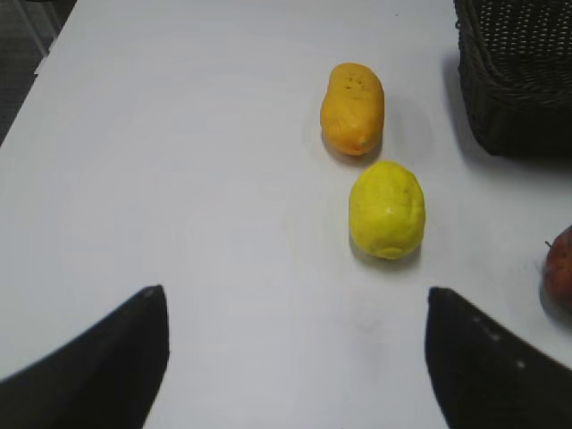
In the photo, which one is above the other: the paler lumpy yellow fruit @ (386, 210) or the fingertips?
The paler lumpy yellow fruit @ (386, 210).
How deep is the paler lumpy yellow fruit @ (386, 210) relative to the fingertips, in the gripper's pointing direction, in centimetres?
Approx. 17.0 cm.
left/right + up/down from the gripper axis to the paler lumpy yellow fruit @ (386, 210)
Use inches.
2.4 in right; 1.4 in down.
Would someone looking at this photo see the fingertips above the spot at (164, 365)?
Yes.
